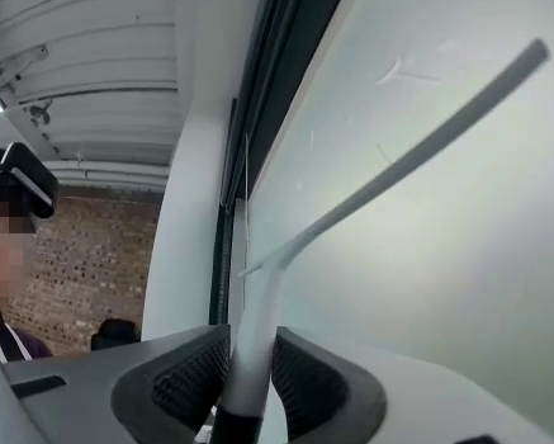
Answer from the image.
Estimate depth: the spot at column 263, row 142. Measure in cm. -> Somewhere near 48.3 cm.
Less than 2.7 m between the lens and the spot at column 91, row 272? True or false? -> True
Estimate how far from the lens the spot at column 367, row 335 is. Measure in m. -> Roughly 0.149 m.
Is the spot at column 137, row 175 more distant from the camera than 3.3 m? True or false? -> False
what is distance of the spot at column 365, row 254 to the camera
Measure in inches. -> The depth is 6.8 in.
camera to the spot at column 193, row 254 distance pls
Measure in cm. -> 68.4 cm or so.
